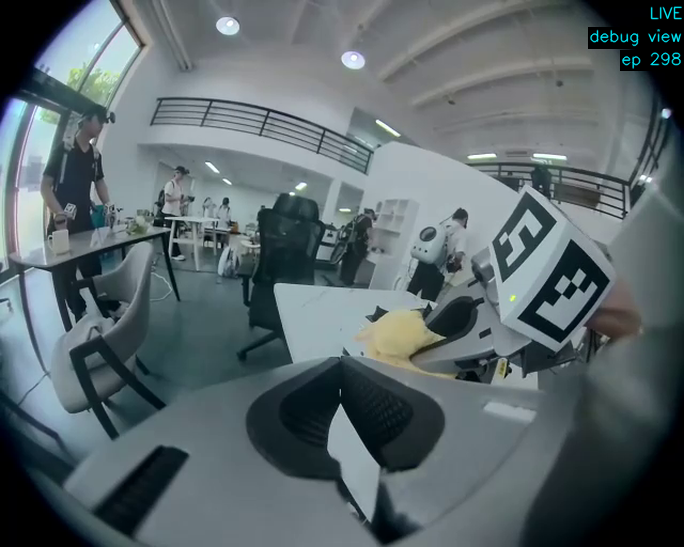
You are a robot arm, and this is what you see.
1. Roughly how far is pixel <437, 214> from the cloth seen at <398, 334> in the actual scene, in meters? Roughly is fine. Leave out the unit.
2.9
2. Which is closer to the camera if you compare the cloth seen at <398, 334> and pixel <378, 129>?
cloth seen at <398, 334>
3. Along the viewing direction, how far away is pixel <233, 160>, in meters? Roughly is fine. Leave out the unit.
3.3
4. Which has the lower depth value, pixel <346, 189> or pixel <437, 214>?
pixel <437, 214>
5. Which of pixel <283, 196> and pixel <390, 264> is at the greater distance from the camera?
pixel <390, 264>
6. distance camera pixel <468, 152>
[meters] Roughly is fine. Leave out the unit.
4.4
